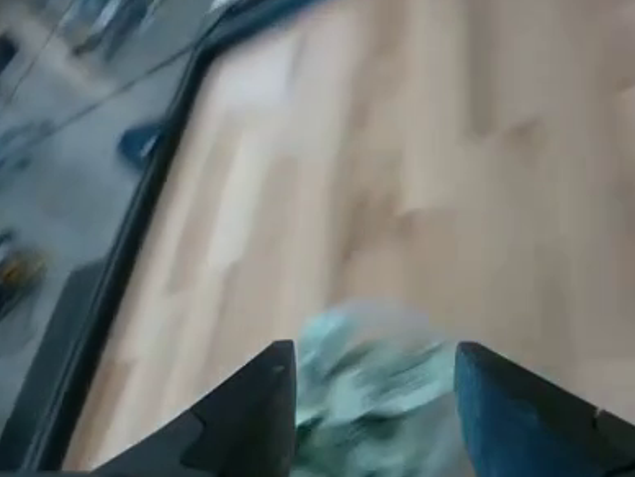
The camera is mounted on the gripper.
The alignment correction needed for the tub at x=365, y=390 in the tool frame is 5 millimeters right and 64 millimeters down.
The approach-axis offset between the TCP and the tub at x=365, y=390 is 90 millimeters.
